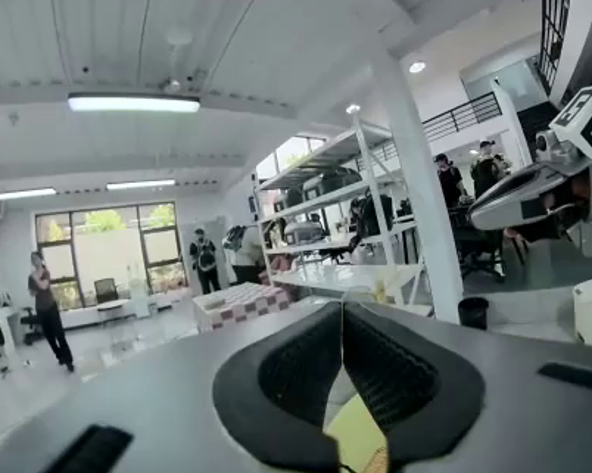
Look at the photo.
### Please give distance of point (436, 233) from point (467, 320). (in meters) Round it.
0.7 m

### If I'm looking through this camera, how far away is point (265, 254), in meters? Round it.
3.0 m

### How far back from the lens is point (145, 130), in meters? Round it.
2.6 m

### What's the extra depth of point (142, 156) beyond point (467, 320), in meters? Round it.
1.9 m

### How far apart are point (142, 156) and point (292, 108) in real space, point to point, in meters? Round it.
2.7 m

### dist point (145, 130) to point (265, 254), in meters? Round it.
2.4 m

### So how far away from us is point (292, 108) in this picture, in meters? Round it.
2.7 m

